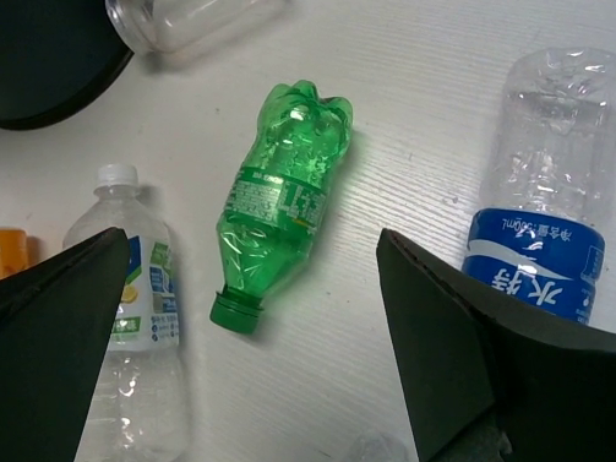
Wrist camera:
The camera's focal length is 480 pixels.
Query: Scanning the photo from the right edge inward, does the green bottle seen at 273,212 show up earlier than the small bottle seen at 534,239?
Result: no
Query: Compared with the right side of the image, does the left side show less or more of the small bottle seen at 534,239?
Result: less
